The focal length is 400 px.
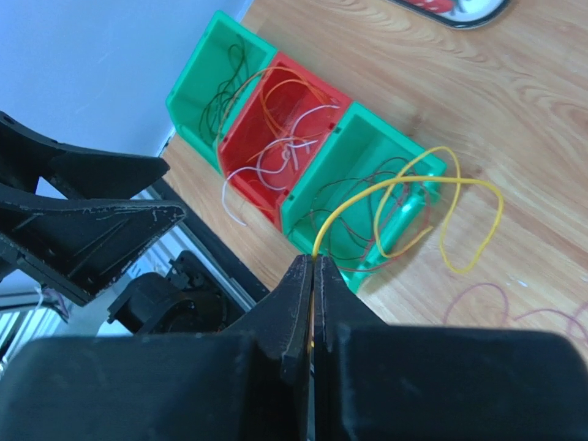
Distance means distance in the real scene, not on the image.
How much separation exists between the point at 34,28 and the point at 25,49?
0.095 feet

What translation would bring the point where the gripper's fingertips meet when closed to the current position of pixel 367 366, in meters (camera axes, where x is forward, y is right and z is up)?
(-0.117, 0.000, 0.005)

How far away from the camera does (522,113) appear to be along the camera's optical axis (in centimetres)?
40.0

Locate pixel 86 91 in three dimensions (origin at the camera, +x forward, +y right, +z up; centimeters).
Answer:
(57.2, -29.5, 18.4)

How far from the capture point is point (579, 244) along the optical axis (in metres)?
0.369

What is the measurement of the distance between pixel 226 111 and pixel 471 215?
1.230ft

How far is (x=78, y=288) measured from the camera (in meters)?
0.245

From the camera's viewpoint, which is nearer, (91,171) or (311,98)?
(91,171)

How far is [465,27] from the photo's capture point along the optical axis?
1.406 feet

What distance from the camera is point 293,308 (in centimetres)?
9.2

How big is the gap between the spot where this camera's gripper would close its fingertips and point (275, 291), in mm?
46

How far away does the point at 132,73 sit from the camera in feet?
1.973

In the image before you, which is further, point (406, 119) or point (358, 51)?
point (358, 51)

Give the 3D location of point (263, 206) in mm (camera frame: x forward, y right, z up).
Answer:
(506, -39, 18)

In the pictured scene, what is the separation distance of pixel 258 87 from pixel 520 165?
30.4cm

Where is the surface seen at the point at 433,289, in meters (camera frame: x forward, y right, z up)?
(0.434, 0.157, -0.077)

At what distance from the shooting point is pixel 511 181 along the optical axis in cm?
40.1

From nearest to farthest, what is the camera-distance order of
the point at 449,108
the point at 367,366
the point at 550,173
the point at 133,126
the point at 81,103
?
1. the point at 367,366
2. the point at 550,173
3. the point at 449,108
4. the point at 81,103
5. the point at 133,126

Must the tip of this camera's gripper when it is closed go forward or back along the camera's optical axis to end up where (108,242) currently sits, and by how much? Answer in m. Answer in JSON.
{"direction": "forward", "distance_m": 0.104}

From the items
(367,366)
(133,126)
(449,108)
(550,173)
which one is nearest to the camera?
(367,366)

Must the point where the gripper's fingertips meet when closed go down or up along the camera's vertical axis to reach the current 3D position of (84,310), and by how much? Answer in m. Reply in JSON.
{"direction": "down", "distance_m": 0.143}

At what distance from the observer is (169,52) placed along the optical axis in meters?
0.619

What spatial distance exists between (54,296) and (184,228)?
322mm

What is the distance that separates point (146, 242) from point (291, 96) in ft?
1.037

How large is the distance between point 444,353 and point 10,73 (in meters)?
0.617

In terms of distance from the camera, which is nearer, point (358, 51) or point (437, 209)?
point (437, 209)

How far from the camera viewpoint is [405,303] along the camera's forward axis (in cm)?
44.8
